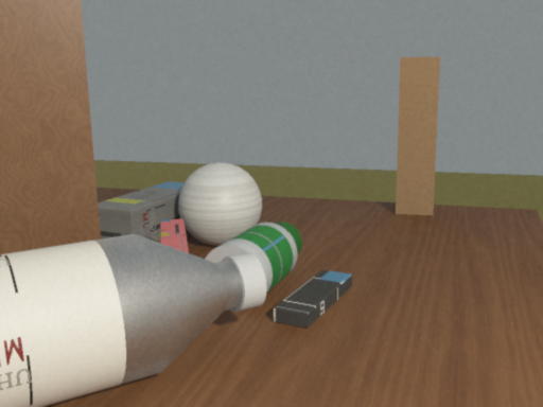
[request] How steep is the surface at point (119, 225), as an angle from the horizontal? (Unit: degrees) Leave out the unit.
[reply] 90
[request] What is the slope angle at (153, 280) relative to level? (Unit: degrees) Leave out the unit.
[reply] 52
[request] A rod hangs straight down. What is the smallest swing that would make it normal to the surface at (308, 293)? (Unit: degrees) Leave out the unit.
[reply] 0
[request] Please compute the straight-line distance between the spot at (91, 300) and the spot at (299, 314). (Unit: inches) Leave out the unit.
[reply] 5.2
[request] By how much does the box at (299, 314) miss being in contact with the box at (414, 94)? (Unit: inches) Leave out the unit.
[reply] 8.5
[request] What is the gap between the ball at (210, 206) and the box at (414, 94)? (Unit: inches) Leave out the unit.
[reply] 6.3
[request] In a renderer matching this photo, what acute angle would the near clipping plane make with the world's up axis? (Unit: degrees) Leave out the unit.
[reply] 13
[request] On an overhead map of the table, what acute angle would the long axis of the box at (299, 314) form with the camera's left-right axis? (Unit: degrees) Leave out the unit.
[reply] 63
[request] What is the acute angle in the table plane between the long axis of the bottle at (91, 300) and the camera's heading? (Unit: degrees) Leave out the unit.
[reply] 59
